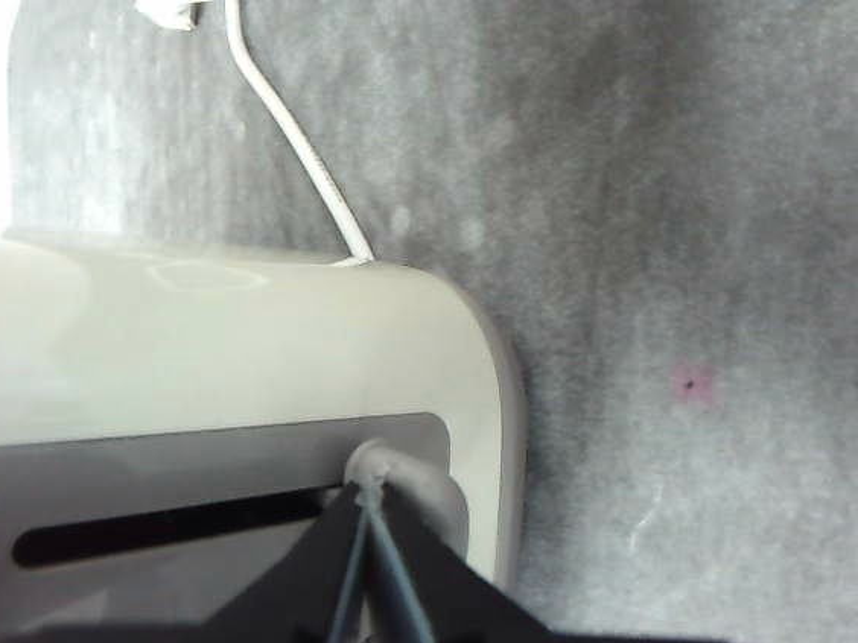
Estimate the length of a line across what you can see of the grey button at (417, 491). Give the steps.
Actual span: about 2.9 cm
Edges: (354, 451), (468, 523)
Span in pixels = sqrt((468 - 354)^2 + (523 - 451)^2) = 135 px
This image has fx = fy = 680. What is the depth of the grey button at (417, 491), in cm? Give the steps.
Depth = focal length * actual span / span in pixels = 680 * 2.9 / 135 = 14.6 cm
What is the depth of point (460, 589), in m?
0.090
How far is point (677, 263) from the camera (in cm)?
16.7
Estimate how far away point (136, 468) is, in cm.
12.4
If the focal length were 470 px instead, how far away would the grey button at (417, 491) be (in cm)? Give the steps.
Depth = focal length * actual span / span in pixels = 470 * 2.9 / 135 = 10.1 cm
